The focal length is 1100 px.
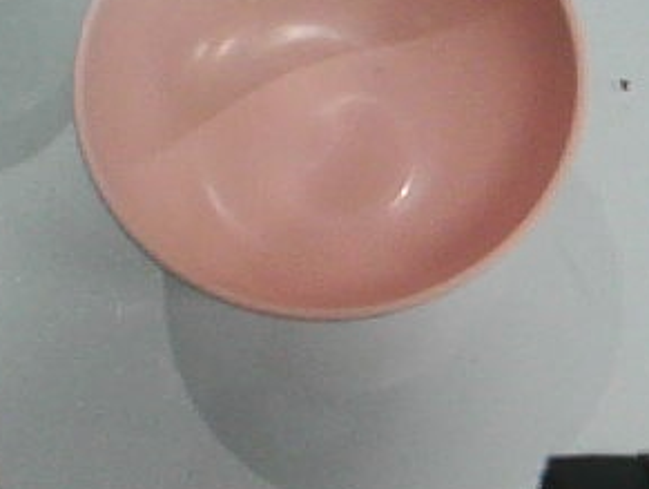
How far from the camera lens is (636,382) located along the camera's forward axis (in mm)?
326

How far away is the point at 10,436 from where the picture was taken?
1.060 feet

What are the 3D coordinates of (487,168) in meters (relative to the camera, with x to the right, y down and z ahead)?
(0.047, -0.022, 0.320)

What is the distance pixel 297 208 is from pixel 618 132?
0.104 metres

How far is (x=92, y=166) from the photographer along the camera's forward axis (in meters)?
0.277

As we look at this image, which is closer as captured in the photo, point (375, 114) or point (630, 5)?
point (375, 114)

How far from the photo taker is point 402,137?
33.2cm

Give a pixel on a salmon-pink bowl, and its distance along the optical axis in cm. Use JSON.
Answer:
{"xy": [333, 83], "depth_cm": 33.9}

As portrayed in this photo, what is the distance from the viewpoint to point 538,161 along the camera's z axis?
0.961 ft

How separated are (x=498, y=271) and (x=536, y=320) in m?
0.018

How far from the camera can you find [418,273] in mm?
313

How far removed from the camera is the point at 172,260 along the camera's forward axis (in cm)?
28.0

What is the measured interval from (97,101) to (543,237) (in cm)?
14.1

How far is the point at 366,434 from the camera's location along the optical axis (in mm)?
323

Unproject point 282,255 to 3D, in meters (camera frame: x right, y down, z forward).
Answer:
(-0.012, 0.003, 0.312)

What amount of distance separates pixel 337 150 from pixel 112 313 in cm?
8.5
